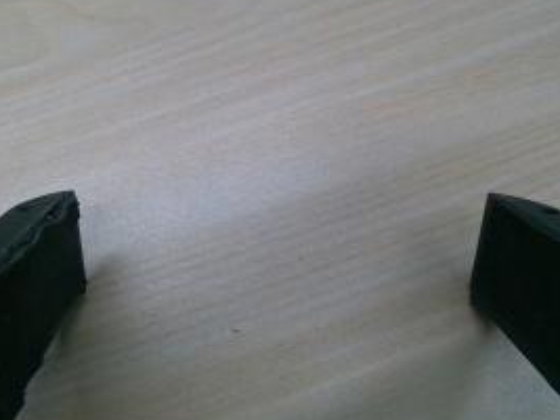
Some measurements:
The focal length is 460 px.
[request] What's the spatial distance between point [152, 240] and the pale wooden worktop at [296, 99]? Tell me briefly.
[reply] 0.054 m or so.
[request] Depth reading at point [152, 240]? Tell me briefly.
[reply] Looks like 0.104 m.
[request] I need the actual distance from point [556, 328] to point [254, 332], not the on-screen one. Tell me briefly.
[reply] ~0.054 m
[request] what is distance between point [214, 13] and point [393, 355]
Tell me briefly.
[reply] Best guess: 0.107 m.
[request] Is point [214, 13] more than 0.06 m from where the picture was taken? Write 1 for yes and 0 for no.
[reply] 1
